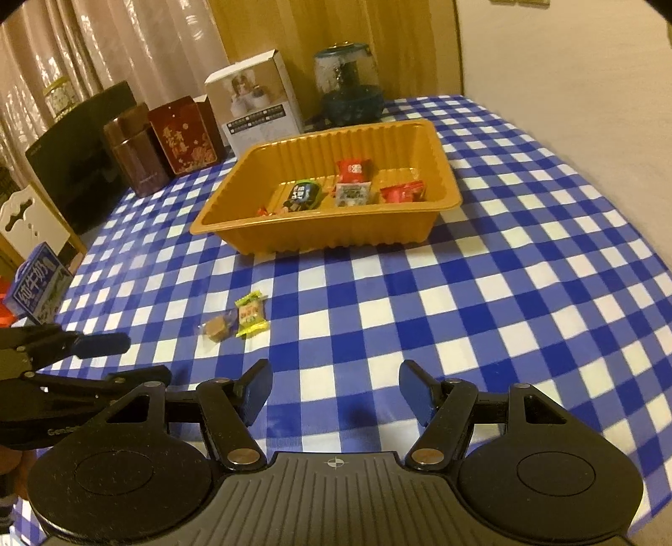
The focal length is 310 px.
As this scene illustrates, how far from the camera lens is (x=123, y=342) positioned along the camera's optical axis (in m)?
0.211

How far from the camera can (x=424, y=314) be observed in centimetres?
25.5

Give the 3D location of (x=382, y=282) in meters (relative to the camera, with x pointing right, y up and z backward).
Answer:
(0.043, 0.008, -0.289)

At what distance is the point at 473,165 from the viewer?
0.389 meters

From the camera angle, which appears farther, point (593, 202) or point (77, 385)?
point (593, 202)

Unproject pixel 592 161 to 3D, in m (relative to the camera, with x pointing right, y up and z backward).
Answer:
(0.359, 0.180, -0.302)

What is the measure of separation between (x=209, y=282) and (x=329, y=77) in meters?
0.415

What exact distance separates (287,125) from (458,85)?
16.88 inches

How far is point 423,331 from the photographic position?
245mm

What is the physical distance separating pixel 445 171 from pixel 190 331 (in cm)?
30.4

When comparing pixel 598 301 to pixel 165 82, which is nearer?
pixel 598 301

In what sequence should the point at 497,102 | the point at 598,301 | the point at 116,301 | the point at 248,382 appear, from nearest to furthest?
the point at 248,382 < the point at 598,301 < the point at 116,301 < the point at 497,102

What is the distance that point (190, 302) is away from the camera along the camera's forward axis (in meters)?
0.331

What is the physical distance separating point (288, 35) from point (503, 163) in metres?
0.485

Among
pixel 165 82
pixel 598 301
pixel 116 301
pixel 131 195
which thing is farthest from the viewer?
pixel 165 82

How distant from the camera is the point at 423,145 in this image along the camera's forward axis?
364 millimetres

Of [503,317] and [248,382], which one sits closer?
[248,382]

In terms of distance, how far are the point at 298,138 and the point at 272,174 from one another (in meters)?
0.069

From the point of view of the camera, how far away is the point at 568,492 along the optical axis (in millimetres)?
37

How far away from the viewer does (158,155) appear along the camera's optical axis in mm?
541

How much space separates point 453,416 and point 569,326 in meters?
0.218

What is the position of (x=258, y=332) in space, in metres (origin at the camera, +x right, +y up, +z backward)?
(-0.072, -0.039, -0.281)

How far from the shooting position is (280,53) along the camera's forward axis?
484 millimetres
